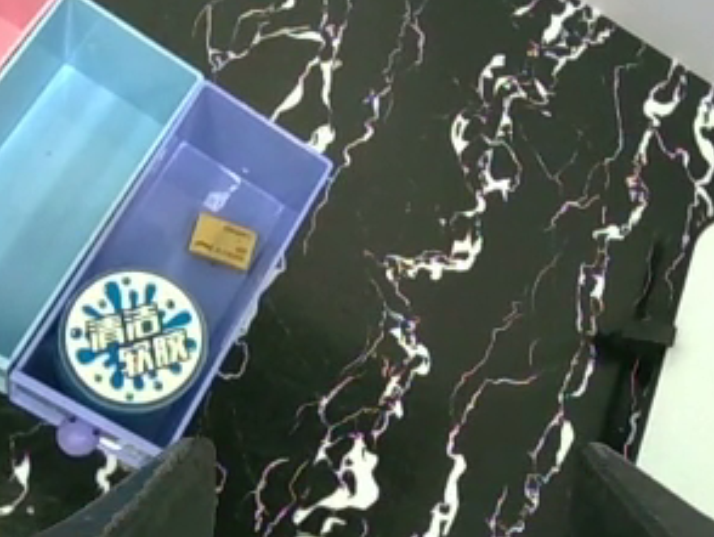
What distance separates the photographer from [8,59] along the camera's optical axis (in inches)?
17.22

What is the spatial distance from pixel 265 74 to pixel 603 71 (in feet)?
0.755

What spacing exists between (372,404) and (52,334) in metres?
0.182

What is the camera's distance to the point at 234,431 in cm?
49.6

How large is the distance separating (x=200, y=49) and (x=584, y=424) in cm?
31.1

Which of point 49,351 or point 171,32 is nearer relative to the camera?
point 49,351

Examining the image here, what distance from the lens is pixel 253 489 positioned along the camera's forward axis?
491mm

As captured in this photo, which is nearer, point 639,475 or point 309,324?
point 639,475

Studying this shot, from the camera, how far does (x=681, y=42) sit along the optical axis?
2.109 feet

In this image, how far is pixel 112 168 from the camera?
0.509 m

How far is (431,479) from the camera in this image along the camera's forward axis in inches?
20.55

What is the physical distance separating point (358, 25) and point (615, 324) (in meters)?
0.241

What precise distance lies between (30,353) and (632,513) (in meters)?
0.350

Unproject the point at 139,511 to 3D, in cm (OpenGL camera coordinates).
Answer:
(-2.6, -2.9, -11.2)

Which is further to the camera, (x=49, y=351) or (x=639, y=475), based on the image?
(x=49, y=351)

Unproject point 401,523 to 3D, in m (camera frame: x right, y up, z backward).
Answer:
(0.025, -0.139, -0.510)

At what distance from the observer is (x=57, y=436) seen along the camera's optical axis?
0.433 metres

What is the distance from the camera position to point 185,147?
0.522 metres

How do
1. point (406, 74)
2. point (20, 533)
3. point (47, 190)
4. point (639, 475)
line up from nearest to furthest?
point (639, 475), point (20, 533), point (47, 190), point (406, 74)

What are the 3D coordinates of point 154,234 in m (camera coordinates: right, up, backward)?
(-0.105, 0.017, -0.504)

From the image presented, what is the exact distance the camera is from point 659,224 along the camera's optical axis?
2.025 feet

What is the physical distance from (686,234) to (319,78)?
0.260 metres

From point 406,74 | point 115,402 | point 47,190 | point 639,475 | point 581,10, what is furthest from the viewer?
point 581,10
